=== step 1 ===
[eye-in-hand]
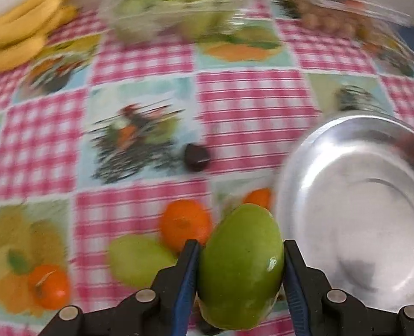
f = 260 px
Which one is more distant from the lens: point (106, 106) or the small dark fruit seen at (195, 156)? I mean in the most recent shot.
Point (106, 106) is the farther one.

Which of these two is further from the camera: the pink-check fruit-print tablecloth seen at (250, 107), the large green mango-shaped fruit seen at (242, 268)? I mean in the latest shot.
the pink-check fruit-print tablecloth

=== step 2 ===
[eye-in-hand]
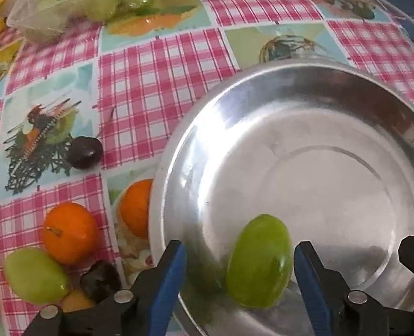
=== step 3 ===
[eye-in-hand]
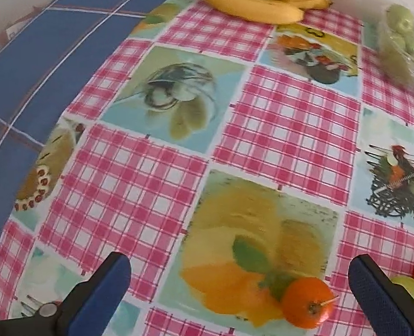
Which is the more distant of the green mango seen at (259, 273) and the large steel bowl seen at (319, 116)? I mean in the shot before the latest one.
The large steel bowl is farther.

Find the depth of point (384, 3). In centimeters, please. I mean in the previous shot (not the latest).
Depth: 26 cm.

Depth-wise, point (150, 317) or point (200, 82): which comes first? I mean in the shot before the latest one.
Should be point (150, 317).

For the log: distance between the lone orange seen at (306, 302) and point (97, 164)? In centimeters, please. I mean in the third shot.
About 21 cm, straight-line.

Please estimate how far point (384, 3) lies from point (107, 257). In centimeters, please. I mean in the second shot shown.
Around 46 cm, point to point.

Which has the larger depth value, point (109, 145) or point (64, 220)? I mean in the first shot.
Point (109, 145).

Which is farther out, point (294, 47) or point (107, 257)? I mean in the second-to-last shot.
point (294, 47)

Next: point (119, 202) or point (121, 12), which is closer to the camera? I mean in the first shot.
Point (119, 202), it seems.

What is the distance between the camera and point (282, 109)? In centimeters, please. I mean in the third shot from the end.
26 cm.

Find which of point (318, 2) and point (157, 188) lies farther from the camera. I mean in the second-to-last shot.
Point (318, 2), it's more distant.

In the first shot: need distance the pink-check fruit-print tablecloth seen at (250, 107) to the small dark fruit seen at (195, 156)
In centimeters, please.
The distance is about 9 cm.

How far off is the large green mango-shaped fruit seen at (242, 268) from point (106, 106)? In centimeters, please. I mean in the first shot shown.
Close to 23 cm.

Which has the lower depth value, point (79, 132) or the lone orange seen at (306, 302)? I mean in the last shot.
The lone orange seen at (306, 302) is nearer.

